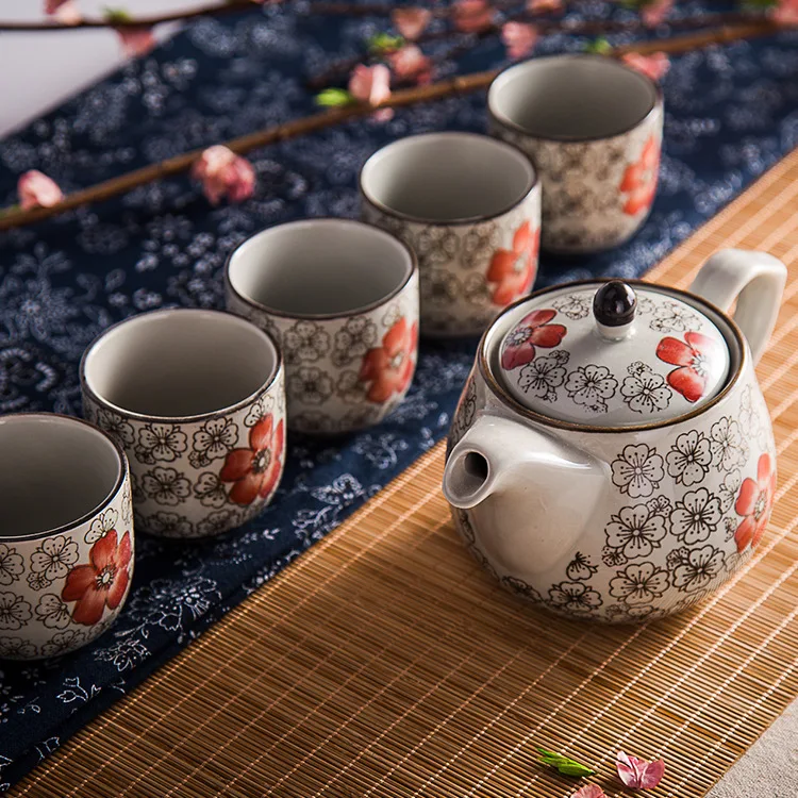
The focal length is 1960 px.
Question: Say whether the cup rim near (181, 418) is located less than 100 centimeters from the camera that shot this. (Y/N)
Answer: Y.

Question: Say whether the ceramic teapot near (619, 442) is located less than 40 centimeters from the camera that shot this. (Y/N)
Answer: N.

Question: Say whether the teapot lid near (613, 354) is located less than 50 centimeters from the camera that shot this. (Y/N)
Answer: N.

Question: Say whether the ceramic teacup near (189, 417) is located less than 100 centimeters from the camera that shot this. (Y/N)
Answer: Y.

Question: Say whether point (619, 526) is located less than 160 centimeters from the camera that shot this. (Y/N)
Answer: Y.

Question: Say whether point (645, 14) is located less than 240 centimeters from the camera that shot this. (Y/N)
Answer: Y.

